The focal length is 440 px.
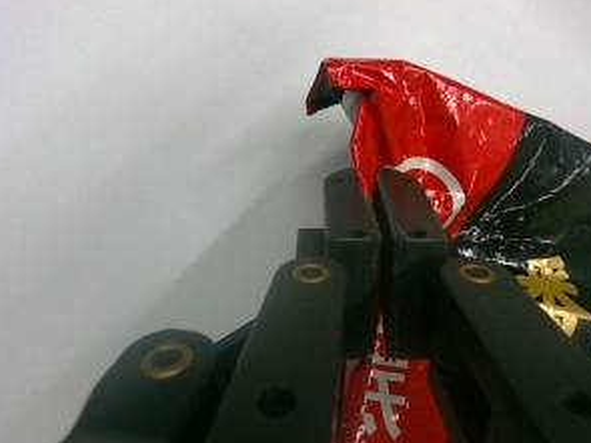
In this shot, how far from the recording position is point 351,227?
3.44 inches

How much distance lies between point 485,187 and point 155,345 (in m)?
0.08

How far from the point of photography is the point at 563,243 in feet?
0.35

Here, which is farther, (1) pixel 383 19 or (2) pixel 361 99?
(1) pixel 383 19

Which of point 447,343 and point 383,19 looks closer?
point 447,343

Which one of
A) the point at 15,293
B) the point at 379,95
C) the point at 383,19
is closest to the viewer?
the point at 379,95

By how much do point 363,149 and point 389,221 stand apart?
0.084ft

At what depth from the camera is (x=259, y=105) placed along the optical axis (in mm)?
144

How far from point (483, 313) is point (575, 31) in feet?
0.55

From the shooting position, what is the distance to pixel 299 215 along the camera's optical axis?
0.14 metres

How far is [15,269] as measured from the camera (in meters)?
0.12

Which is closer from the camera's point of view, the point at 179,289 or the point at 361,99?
the point at 361,99

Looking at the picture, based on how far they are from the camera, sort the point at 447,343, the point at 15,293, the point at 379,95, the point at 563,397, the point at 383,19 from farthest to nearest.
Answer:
the point at 383,19 → the point at 15,293 → the point at 379,95 → the point at 447,343 → the point at 563,397

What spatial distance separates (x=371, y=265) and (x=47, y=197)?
97 millimetres

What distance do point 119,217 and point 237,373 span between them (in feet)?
0.28

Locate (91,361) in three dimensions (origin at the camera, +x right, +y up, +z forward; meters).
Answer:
(-0.052, -0.036, 0.118)

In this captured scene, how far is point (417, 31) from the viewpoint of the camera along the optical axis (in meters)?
0.16

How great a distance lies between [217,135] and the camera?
13.9cm

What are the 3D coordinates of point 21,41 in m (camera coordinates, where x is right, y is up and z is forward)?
(-0.084, 0.056, 0.142)

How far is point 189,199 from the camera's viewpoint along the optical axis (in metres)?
0.13

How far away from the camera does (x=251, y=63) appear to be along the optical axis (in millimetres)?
148

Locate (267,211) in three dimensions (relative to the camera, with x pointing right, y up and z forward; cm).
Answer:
(-0.8, 0.3, 13.4)

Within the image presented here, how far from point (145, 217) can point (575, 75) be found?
16.8cm
